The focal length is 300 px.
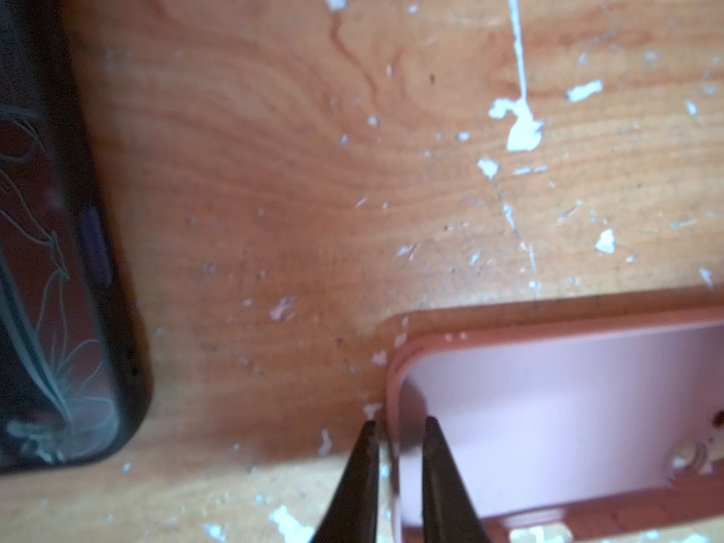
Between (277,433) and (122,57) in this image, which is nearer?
(122,57)

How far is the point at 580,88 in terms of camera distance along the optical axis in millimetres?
79

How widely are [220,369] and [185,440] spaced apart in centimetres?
2.4

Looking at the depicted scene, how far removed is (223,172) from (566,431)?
133 millimetres

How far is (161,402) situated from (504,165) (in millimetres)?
118

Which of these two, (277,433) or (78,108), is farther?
(277,433)

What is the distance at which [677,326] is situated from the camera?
0.311ft

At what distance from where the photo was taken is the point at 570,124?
3.20 inches

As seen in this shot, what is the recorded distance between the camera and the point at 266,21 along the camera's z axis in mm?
74

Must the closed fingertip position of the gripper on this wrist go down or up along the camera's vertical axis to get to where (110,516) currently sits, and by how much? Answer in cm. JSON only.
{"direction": "down", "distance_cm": 2.1}

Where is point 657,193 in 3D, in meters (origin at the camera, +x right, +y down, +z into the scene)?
(0.094, -0.023, 0.086)

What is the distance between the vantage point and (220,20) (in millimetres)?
74

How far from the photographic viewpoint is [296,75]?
0.077 metres

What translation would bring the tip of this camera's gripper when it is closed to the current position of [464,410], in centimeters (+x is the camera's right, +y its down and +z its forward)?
(2.4, -0.5, 0.3)

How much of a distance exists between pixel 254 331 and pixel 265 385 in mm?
17

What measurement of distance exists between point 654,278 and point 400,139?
0.314ft

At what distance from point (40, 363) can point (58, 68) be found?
63 millimetres

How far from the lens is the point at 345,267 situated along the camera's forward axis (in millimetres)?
88

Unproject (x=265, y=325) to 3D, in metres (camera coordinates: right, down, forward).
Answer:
(-0.027, 0.014, 0.092)

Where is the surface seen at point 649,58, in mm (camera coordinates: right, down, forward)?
(83, -58, 78)

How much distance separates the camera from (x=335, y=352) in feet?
0.309

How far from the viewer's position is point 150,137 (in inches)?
3.14

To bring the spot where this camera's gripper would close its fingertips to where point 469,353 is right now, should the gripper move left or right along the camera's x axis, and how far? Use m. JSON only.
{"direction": "right", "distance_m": 0.024}

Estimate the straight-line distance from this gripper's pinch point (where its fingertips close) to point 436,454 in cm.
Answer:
2.2
